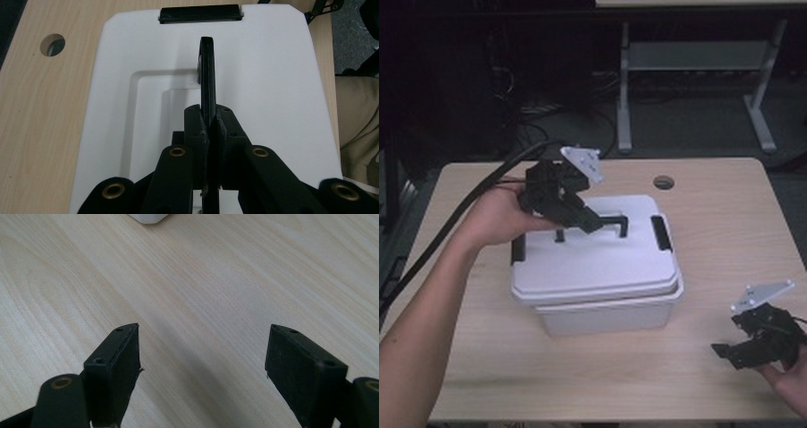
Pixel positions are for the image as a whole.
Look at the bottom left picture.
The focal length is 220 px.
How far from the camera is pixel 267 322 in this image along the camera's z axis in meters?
0.15

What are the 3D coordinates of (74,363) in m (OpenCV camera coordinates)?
(-0.072, 0.027, 0.135)

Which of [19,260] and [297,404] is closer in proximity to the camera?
[297,404]

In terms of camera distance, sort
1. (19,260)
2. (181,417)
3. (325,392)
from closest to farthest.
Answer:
(325,392) → (181,417) → (19,260)

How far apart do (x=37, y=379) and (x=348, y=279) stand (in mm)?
217

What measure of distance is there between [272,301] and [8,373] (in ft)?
0.58

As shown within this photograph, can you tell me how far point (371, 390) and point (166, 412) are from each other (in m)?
0.10

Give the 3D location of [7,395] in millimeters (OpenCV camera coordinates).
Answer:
(-111, 45, 129)

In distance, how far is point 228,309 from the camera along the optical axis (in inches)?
5.82

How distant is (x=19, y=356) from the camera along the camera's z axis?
135mm

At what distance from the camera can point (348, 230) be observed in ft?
0.55

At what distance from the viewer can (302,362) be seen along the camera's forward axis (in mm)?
74

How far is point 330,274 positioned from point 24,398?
8.53 inches

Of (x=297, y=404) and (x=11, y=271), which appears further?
(x=11, y=271)

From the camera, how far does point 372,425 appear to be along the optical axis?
51 millimetres

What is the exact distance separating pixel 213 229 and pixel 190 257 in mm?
29

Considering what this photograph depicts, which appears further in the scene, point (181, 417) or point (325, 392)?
point (181, 417)

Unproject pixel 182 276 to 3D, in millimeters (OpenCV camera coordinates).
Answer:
(-5, -31, 153)

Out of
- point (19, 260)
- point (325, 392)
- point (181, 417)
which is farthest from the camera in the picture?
point (19, 260)

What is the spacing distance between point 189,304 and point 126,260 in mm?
55

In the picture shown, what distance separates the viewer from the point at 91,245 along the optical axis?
0.16 metres

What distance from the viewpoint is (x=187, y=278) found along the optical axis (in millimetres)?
152

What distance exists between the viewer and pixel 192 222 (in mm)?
164
